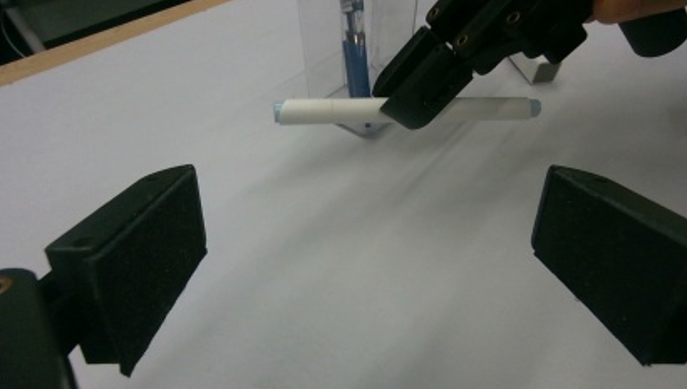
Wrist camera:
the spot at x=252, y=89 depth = 11.9 inches
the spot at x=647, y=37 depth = 7.0 inches
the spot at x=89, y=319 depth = 2.4 inches
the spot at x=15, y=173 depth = 9.6 inches
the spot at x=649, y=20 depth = 6.6 inches
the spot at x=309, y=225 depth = 8.1 inches
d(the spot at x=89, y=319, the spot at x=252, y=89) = 10.5 inches
